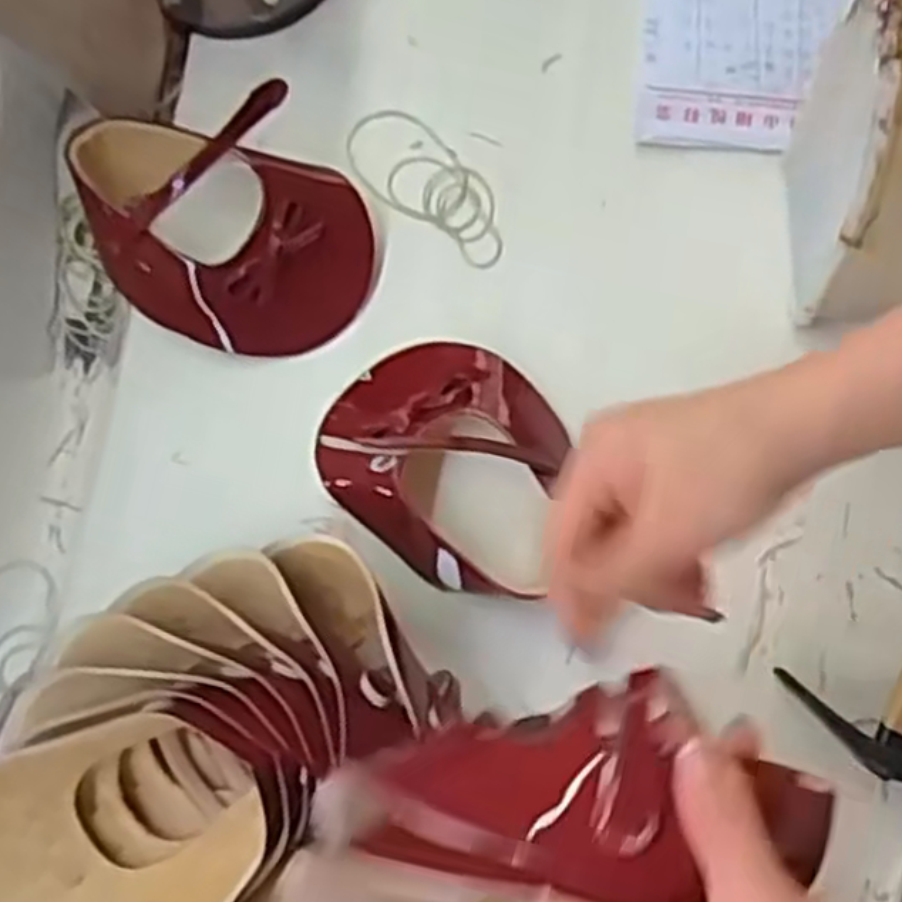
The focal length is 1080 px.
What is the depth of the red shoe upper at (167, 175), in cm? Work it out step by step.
Edge pixels: (252, 90), (337, 336)
Actual size ≈ 15.4 cm
Size in the image = √((337 − 252)² + (336 − 90)²) = 260 px
Depth = focal length × actual size ÷ size in the image = 1080 × 15.4 ÷ 260 = 64.0 cm
